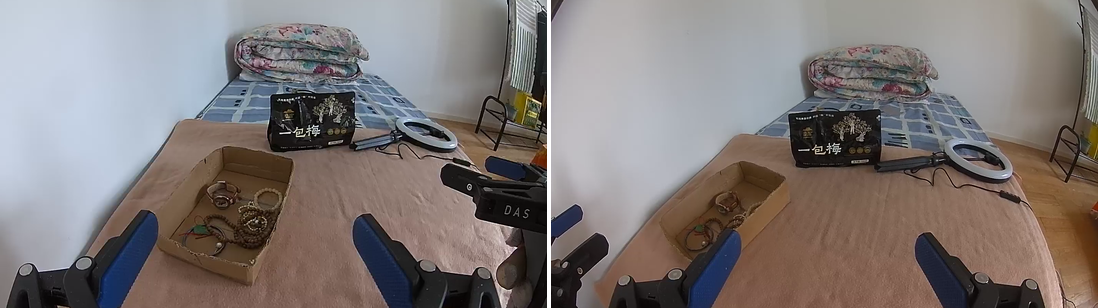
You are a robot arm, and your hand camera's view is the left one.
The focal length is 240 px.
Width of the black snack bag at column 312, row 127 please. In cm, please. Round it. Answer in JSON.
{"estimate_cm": 15}
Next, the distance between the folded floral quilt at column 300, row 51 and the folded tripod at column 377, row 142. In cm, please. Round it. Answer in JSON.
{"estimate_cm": 77}
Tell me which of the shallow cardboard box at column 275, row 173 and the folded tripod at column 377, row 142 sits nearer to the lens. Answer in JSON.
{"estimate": "shallow cardboard box"}
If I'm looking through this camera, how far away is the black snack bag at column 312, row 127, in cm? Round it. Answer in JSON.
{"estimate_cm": 60}
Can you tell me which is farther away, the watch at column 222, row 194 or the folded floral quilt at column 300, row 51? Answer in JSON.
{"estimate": "folded floral quilt"}
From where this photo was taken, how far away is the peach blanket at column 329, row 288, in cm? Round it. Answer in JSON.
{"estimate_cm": 28}
